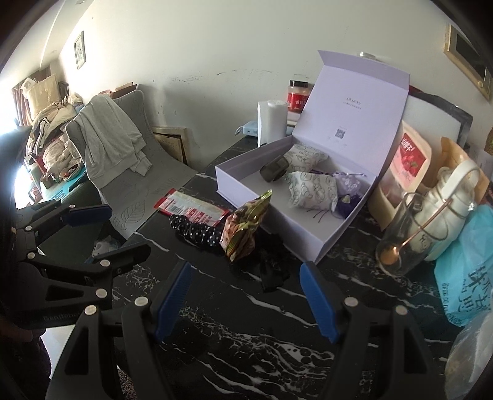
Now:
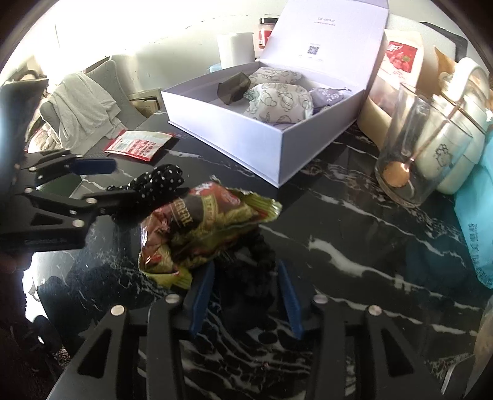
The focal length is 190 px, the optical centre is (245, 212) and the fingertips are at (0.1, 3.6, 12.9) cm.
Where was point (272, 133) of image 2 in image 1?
[317, 241]
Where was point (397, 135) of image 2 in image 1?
[396, 224]
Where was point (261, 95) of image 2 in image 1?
[301, 188]
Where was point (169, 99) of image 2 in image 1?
[221, 175]
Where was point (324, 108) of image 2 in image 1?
[345, 197]
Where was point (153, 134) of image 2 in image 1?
[206, 206]
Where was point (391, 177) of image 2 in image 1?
[385, 258]
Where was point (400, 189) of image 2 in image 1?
[390, 266]
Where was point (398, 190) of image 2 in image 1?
[389, 266]
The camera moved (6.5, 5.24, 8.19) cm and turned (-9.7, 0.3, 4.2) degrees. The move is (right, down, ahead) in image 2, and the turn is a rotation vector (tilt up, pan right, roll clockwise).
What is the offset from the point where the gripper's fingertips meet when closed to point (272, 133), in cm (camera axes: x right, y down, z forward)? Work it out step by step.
Same point in image 1: (317, 241)
Lens distortion: too large to triangulate
Estimated depth ≈ 13.4 cm
Right of the camera ≈ 2.0 cm
Down from the camera ≈ -6.0 cm
From the fingertips = (right, down, depth) − fingertips = (2.0, -6.0, 13.4) − (0.1, 3.6, 12.9) = (1.9, -9.6, 0.5) cm
If I closed now, would that point be between the fingertips? no
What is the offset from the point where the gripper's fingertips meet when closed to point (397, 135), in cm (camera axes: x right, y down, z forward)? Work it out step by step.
Same point in image 1: (396, 224)
Lens distortion: too large to triangulate
Estimated depth ≈ 12.0 cm
Right of the camera ≈ 13.7 cm
Down from the camera ≈ -6.9 cm
From the fingertips = (right, down, depth) − fingertips = (13.7, -6.9, 12.0) − (0.1, 3.6, 12.9) = (13.6, -10.5, -0.9) cm
If I closed now, would that point be between the fingertips? no
